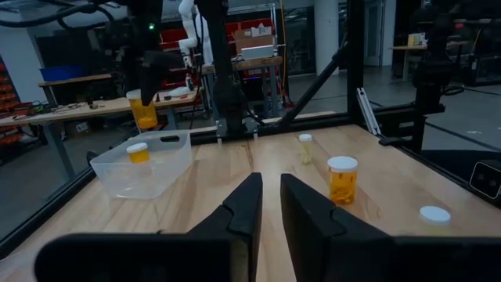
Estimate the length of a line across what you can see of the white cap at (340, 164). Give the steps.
Real size ~ 4.3 cm
Opposite edges: (328, 164), (357, 164)
Size in pixels = 357 - 328 = 29 px
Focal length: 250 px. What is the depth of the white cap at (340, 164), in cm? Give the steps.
Distance = focal length * real size / size in pixels = 250 * 4.3 / 29 = 37.1 cm
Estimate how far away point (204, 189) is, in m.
0.502
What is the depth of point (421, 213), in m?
0.273
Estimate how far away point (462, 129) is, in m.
2.839
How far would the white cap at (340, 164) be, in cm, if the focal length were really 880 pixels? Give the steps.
Distance = focal length * real size / size in pixels = 880 * 4.3 / 29 = 130.5 cm
